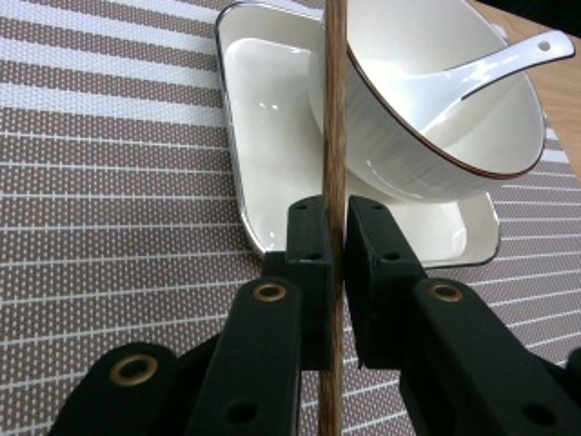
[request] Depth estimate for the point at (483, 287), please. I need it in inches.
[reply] 8.6
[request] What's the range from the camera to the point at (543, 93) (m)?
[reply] 0.350
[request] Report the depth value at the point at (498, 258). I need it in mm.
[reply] 232
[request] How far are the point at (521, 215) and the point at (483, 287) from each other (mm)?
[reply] 75
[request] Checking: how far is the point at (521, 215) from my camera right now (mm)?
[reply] 260
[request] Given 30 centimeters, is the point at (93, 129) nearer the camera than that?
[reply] Yes
